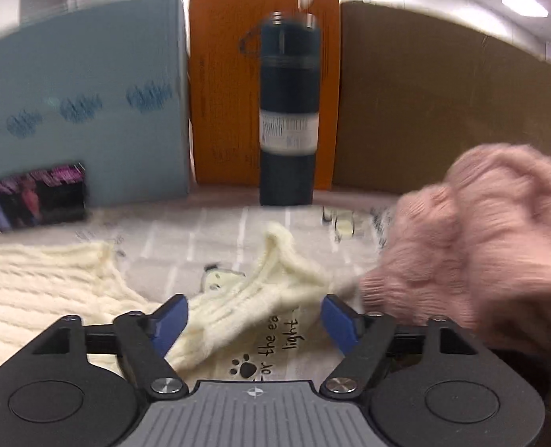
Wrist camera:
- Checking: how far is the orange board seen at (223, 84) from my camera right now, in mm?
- That's 332 millimeters.
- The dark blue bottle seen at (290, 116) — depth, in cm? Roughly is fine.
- Depth: 30 centimeters.
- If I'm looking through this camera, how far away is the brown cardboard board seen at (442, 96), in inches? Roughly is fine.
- Approximately 13 inches.
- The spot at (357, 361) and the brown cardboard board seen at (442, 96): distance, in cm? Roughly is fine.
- Straight line: 40 centimeters.
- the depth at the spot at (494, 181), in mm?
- The camera is 118 millimeters from the spot at (494, 181).
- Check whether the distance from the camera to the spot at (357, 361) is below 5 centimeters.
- no
